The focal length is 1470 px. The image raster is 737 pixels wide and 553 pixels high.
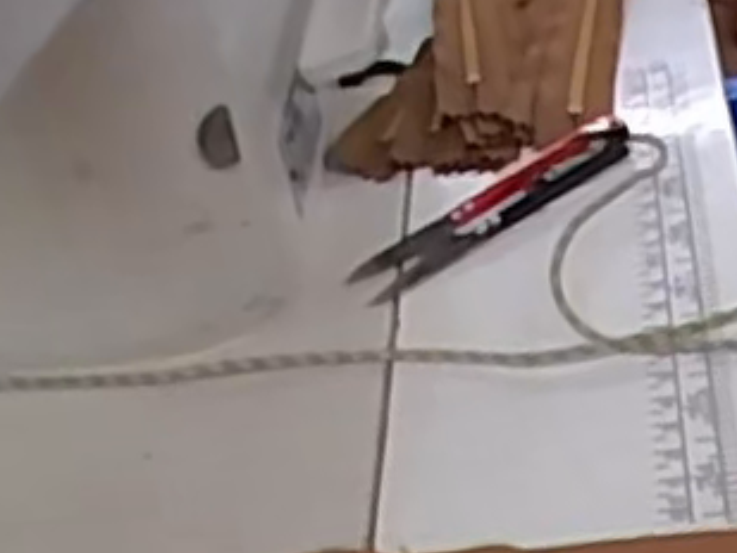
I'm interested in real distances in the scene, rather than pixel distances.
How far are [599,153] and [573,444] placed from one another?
0.405 ft

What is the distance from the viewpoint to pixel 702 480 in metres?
0.371

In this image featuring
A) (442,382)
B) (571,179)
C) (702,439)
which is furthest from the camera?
(571,179)

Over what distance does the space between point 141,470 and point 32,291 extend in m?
0.059

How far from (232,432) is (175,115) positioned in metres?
0.089

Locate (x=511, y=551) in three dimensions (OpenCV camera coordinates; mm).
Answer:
(35, 67, 361)

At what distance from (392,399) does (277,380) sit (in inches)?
1.36

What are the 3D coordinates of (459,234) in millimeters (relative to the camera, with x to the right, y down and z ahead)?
(28, -13, 462)

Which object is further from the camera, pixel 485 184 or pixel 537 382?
pixel 485 184

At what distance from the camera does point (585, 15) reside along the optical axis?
1.788 feet

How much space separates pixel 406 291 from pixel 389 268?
1.2cm

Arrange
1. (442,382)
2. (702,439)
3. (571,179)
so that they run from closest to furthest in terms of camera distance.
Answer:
1. (702,439)
2. (442,382)
3. (571,179)

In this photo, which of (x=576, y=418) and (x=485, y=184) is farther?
(x=485, y=184)

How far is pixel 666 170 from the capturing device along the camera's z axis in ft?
1.527

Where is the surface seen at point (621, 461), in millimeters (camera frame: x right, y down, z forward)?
(65, 48, 378)

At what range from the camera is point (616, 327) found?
411 mm

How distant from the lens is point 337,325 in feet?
1.453

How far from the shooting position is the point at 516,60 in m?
0.524

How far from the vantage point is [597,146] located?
1.581ft

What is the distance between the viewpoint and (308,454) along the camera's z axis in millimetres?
405

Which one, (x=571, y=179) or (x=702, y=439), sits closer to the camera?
(x=702, y=439)

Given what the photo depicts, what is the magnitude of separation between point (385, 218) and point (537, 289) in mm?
66

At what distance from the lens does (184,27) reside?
38.4 centimetres
